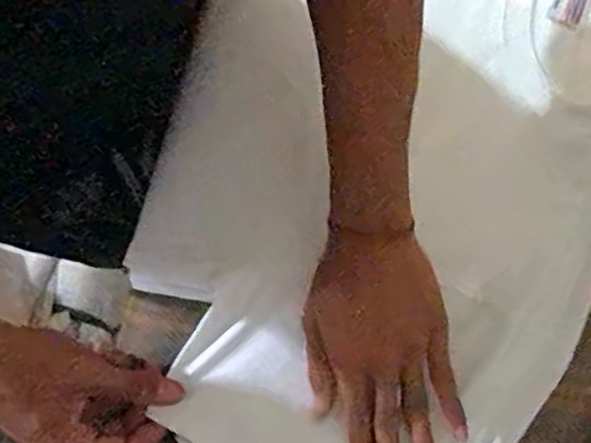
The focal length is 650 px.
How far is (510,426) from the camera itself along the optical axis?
429mm

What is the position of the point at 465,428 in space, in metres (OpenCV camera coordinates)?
(0.116, 0.142, 0.431)

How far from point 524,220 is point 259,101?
0.792 feet

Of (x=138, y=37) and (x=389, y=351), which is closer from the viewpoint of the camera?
(x=389, y=351)

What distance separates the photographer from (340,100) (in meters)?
0.401

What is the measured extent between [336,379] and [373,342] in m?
0.036

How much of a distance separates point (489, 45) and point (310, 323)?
0.874 ft

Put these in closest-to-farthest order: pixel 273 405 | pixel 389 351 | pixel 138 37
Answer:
1. pixel 389 351
2. pixel 273 405
3. pixel 138 37

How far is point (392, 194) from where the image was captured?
0.413 m

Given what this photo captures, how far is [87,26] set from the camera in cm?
53.4

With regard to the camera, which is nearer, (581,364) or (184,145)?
(581,364)

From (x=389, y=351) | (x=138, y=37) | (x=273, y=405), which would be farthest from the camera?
(x=138, y=37)

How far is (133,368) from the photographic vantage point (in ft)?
1.602

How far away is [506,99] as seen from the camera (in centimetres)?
49.0

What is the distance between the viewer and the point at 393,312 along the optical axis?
16.79 inches

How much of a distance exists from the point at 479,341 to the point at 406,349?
0.060m

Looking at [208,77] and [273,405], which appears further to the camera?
[208,77]

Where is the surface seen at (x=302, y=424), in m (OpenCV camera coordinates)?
(0.006, 0.146, 0.470)

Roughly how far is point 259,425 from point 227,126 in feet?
0.805

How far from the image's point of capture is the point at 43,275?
4.058 ft

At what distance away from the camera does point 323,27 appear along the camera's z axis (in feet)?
1.268

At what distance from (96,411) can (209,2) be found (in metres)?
0.322

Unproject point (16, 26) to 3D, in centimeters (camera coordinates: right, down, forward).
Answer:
(-19.8, -14.1, 51.5)
